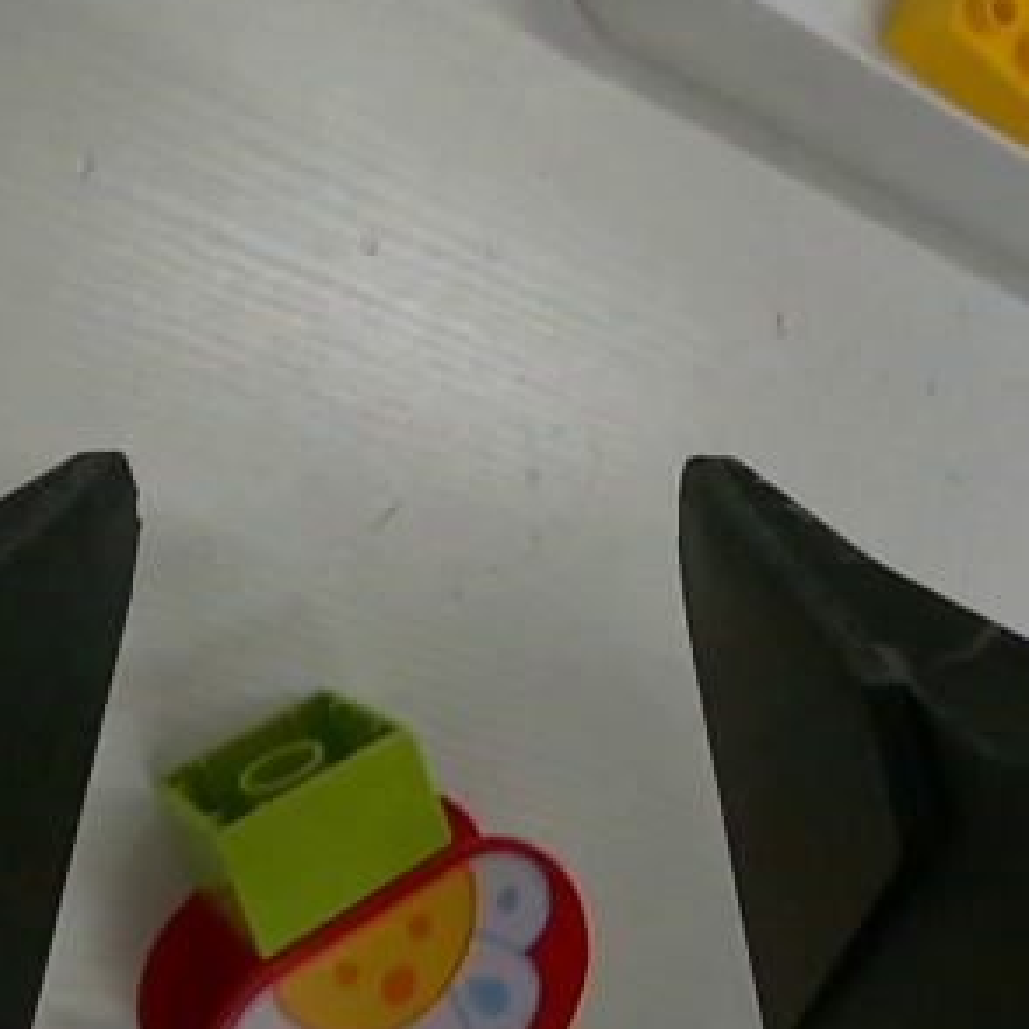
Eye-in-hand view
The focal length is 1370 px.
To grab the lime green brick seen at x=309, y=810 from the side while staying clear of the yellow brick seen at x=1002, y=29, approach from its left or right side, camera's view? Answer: left
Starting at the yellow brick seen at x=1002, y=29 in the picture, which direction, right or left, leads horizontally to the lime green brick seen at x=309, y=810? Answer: left
